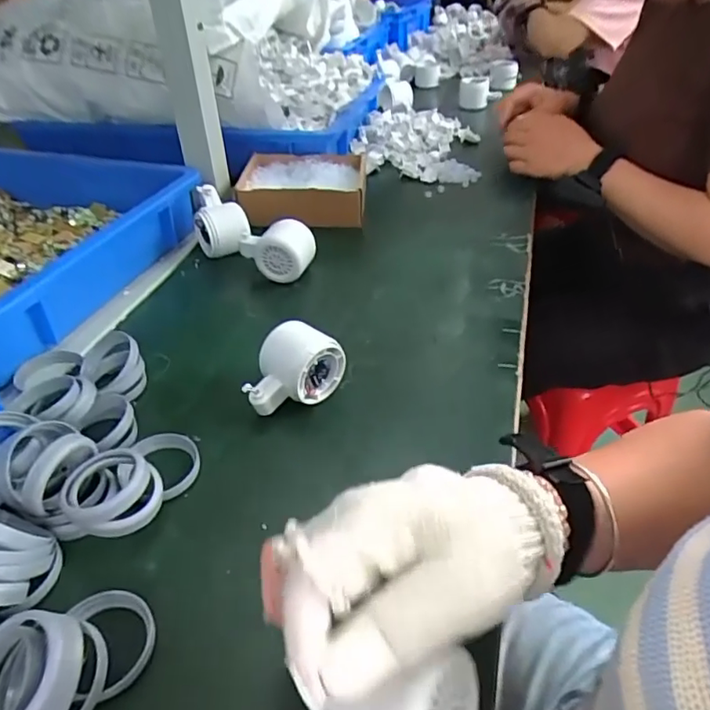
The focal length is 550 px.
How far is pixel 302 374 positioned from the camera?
437mm

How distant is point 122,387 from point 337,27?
1.06 meters

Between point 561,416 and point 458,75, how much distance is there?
3.389 feet

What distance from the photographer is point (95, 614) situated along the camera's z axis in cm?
33.5

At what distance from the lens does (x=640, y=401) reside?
100.3cm

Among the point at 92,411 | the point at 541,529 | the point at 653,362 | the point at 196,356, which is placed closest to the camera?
the point at 541,529

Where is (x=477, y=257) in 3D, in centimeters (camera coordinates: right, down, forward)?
(14.9, -11.9, 66.6)

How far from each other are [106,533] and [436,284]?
1.344ft

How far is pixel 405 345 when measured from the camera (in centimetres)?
53.5

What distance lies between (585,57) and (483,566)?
165.2 cm

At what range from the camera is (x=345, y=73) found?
1016mm

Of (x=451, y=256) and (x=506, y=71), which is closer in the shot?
(x=451, y=256)

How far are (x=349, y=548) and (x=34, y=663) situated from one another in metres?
0.19

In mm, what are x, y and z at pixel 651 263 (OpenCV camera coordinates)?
(458, -141, 846)

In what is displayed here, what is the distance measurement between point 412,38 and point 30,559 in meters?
1.86

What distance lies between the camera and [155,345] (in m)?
0.54

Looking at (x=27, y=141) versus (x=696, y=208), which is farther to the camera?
(x=27, y=141)

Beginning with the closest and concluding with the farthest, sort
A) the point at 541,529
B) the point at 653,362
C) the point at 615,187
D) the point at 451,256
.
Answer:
the point at 541,529
the point at 451,256
the point at 615,187
the point at 653,362

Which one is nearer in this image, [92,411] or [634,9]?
[92,411]

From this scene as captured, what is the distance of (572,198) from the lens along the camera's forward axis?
2.601 ft

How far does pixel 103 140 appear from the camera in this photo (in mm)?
930

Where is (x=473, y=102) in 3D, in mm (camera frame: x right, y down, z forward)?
(266, -567, 1228)

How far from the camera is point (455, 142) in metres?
0.99
